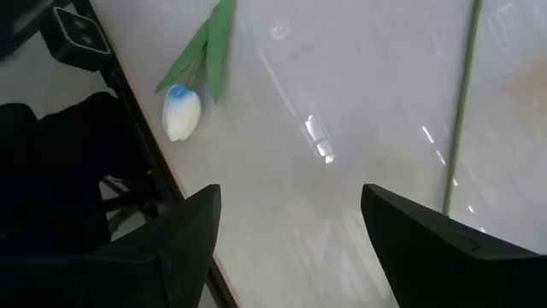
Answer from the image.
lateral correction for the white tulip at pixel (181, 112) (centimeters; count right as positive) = -9
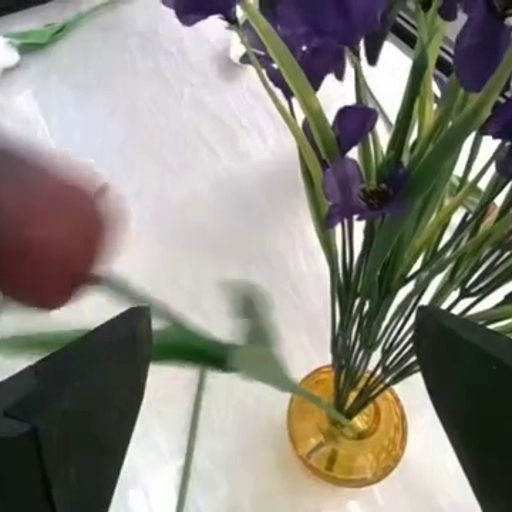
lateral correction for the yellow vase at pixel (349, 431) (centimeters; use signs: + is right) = 5
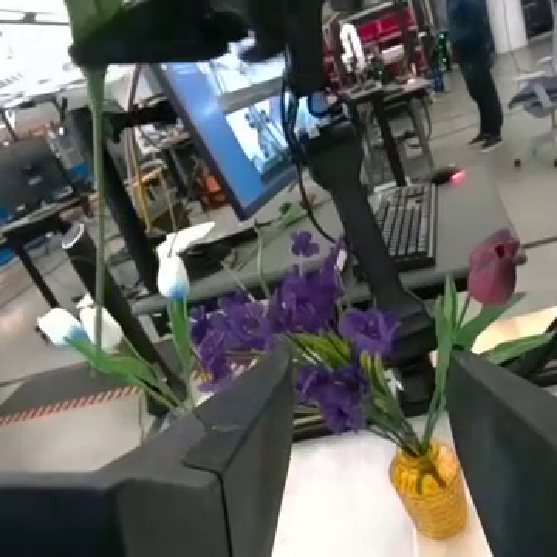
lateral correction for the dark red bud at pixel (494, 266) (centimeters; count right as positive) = 11
